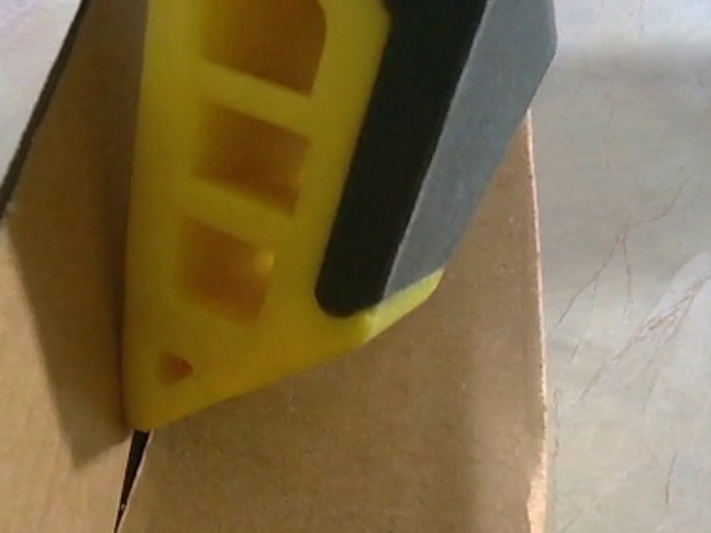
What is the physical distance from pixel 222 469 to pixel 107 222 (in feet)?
0.097

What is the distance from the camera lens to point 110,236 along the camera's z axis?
0.076 m

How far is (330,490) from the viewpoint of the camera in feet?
0.260

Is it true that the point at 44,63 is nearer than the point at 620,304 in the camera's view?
No

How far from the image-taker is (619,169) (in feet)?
1.081

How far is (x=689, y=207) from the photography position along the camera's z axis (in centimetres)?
30.8

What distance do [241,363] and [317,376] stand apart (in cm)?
1.9

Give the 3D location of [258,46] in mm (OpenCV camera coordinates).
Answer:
(-8, -18, 63)

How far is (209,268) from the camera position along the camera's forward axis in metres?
0.072

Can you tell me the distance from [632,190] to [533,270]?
23.9 cm

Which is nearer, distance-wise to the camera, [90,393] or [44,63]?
[90,393]

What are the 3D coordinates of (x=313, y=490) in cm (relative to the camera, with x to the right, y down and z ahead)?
(-0.5, 2.4, 7.9)

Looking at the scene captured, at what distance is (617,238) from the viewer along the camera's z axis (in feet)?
0.998

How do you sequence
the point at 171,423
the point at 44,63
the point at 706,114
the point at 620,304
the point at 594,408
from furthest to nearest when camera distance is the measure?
the point at 44,63 → the point at 706,114 → the point at 620,304 → the point at 594,408 → the point at 171,423

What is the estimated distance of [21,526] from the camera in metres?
0.057

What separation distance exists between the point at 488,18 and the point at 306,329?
3.0 centimetres

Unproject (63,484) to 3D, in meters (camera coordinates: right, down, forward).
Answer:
(-0.026, 0.020, 0.065)

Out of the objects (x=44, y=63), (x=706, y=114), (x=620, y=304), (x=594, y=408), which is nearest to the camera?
(x=594, y=408)

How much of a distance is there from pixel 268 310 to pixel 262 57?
22 millimetres

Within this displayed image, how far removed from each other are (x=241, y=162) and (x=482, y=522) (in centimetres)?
4.4

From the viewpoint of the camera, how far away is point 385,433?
0.084m

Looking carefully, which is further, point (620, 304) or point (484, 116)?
point (620, 304)

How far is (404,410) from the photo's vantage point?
0.086 metres
